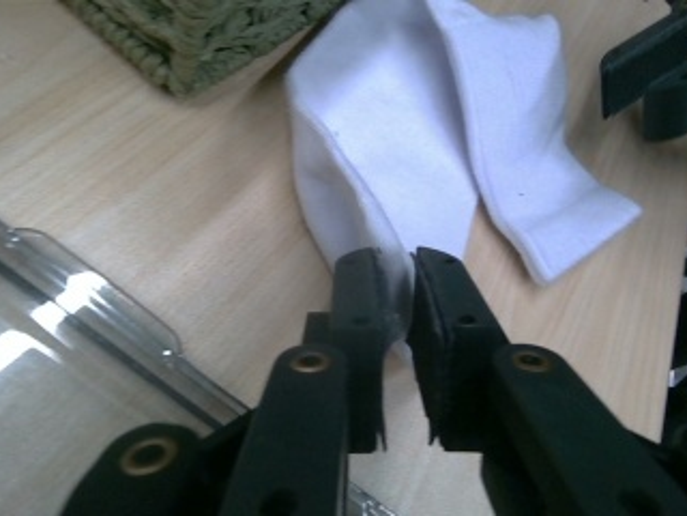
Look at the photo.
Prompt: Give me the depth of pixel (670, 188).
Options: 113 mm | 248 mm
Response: 248 mm

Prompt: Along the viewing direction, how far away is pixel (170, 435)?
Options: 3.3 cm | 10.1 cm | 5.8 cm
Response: 5.8 cm

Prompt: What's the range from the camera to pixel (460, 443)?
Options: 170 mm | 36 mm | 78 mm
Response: 78 mm

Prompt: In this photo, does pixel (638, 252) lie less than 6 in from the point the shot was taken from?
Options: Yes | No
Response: No

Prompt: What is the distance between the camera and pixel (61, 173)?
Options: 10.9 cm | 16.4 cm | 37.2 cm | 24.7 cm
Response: 10.9 cm

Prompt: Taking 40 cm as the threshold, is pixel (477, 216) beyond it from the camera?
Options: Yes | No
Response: No

